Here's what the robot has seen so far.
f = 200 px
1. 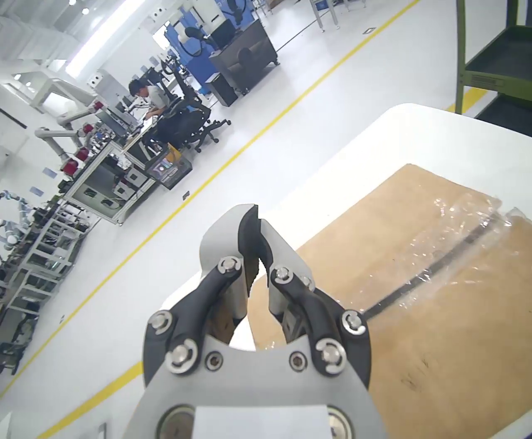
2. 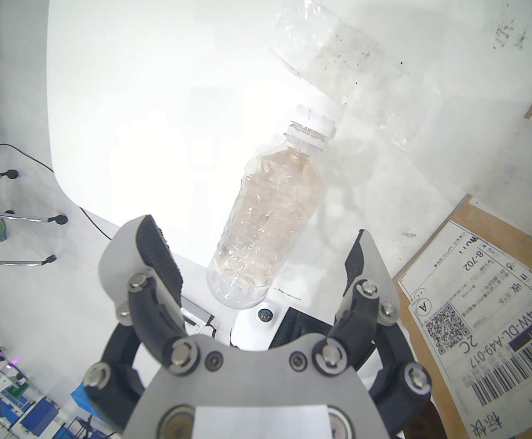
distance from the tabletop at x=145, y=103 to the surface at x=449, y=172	0.9 feet
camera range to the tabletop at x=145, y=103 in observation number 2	0.6 feet
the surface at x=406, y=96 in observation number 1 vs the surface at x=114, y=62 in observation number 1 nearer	the surface at x=406, y=96 in observation number 1
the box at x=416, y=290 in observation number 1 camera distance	0.6 feet
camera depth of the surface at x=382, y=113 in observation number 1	4.5 feet
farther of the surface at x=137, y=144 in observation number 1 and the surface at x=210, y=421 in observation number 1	the surface at x=137, y=144 in observation number 1
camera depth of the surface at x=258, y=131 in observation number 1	7.4 feet
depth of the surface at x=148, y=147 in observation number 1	8.7 feet
